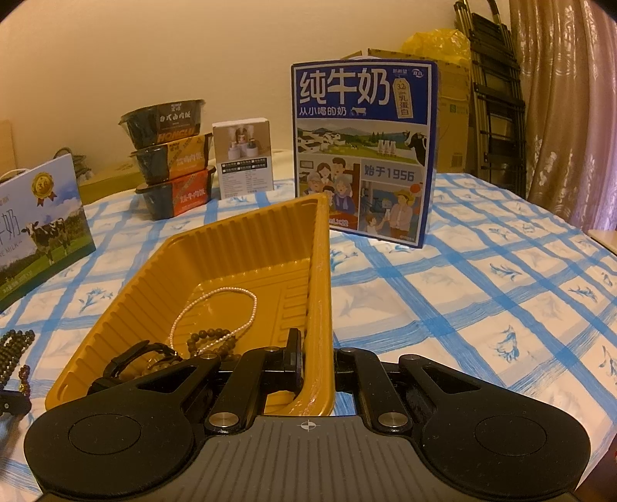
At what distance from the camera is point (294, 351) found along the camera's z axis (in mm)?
98

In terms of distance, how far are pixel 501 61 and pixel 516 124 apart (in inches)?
15.47

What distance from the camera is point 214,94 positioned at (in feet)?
3.303

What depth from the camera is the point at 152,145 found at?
506 millimetres

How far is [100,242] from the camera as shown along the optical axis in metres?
0.485

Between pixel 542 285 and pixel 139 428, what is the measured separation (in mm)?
458

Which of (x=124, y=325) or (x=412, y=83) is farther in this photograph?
(x=412, y=83)

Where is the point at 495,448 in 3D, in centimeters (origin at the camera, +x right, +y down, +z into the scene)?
(3.6, 3.5, 3.9)

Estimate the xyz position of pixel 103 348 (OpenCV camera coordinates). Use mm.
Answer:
(-162, 65, 179)

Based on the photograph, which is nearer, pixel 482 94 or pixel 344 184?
pixel 344 184

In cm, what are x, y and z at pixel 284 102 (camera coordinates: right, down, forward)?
(-10.2, -70.8, 110.2)

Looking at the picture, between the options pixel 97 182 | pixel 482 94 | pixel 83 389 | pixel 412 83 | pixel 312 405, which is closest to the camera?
pixel 312 405

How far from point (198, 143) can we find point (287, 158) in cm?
43.5

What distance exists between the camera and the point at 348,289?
332mm

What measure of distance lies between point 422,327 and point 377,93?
1.017 feet

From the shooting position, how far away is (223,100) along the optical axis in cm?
103.3

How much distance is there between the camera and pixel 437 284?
0.332 metres

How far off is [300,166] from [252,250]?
0.646 feet

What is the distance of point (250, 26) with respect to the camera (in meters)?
0.888

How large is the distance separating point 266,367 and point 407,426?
49 millimetres

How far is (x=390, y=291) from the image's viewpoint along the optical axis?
1.066 ft

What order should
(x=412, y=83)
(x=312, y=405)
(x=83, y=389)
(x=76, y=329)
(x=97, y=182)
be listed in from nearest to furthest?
(x=312, y=405) < (x=83, y=389) < (x=76, y=329) < (x=412, y=83) < (x=97, y=182)

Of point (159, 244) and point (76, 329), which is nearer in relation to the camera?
point (76, 329)
